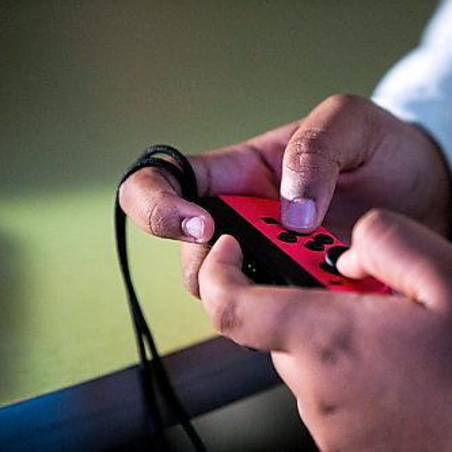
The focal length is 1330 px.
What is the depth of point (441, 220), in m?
0.71
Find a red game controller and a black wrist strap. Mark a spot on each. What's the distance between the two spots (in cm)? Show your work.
Red game controller: pixel (283, 246), depth ~ 50.8 cm
Black wrist strap: pixel (141, 327), depth ~ 56.6 cm
Gap across the image ~ 7.0 cm
Depth gap = 56.6 - 50.8 = 5.8 cm
Total distance = sqrt(gap across the image**2 + depth gap**2) = sqrt(7.0**2 + 5.8**2) = 9.1 cm
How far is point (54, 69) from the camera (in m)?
0.80
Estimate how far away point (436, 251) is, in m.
0.45
